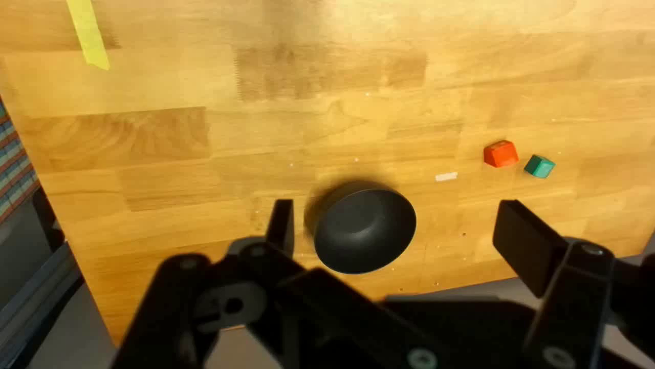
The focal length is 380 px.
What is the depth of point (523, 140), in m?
0.638
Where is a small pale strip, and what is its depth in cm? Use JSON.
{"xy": [446, 176], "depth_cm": 64.1}
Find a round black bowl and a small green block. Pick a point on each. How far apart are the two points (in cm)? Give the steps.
Round black bowl: at (366, 230), depth ≈ 66.1 cm
Small green block: at (539, 167), depth ≈ 66.3 cm
Difference in the image plane ≈ 32.6 cm
Depth difference = 66.3 - 66.1 = 0.2 cm
Total distance = √(difference in the image plane² + depth difference²) = √(32.6² + 0.2²) = 32.6 cm
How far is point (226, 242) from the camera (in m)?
0.609
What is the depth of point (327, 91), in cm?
52.6
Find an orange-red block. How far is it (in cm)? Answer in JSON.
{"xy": [501, 154], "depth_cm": 62.7}
